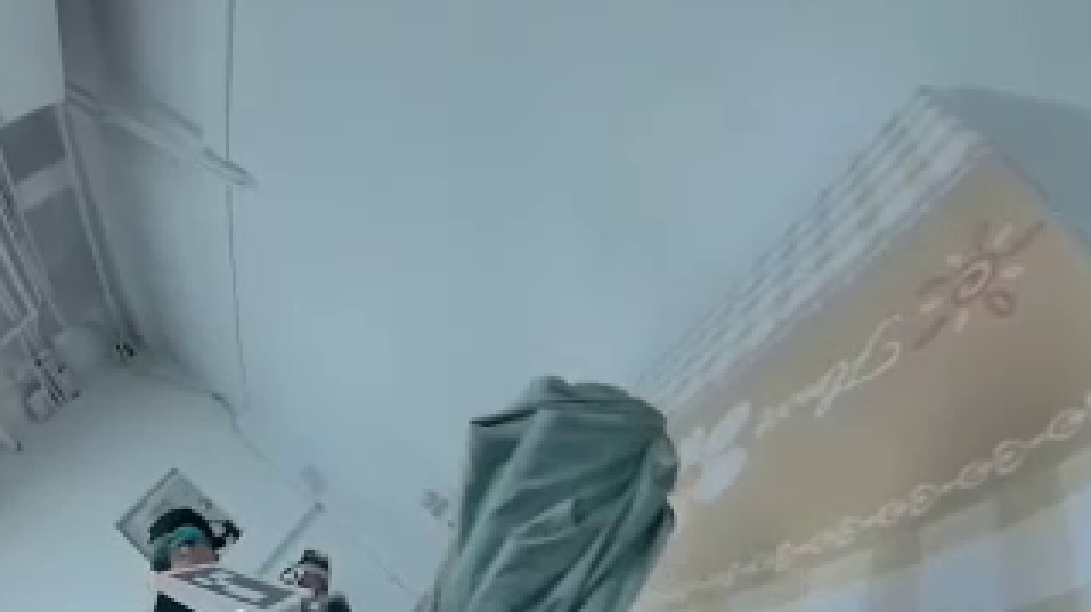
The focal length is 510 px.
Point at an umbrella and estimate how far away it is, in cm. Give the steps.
Location: (555, 500)
Opposite edges: (461, 491), (660, 551)
Size in pixels = sqrt((660 - 461)^2 + (551 - 491)^2) = 208 px
True size: about 8.1 cm
Distance from the camera = focal length * true size / size in pixels = 510 * 8.1 / 208 = 19.9 cm
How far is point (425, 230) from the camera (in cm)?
108.8
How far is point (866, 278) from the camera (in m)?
0.43
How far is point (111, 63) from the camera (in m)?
1.22
